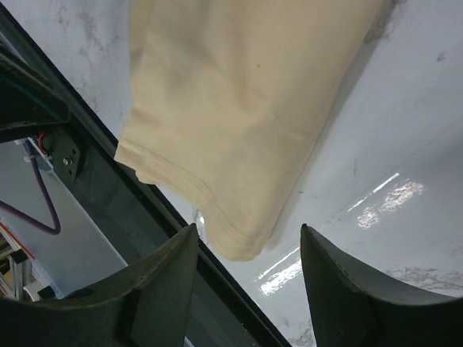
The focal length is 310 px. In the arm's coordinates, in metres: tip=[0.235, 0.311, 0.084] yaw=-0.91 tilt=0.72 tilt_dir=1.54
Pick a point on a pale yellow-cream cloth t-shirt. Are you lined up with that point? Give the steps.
Pale yellow-cream cloth t-shirt: pixel (236, 78)
Spot straight below the gripper: (312, 183)
Gap right in the image ≈ -0.052 m
Gap up in the image ≈ 0.063 m
Image right, in the arm's axes = (cos(yaw), sin(yaw)) = (cos(-0.91), sin(-0.91)) = (0.614, -0.790)
Image up, in the arm's axes = (-sin(yaw), cos(yaw)) = (0.790, 0.614)
Move = gap right · image right + gap up · image up = -0.052 · (0.614, -0.790) + 0.063 · (0.790, 0.614) = (0.018, 0.080) m
Target = tip + move = (0.235, 0.311) + (0.018, 0.080) = (0.253, 0.391) m
Distance to move = √(0.018² + 0.080²) = 0.082 m
Lined up (within 0.02 m)? 0.082 ≥ 0.02, so no
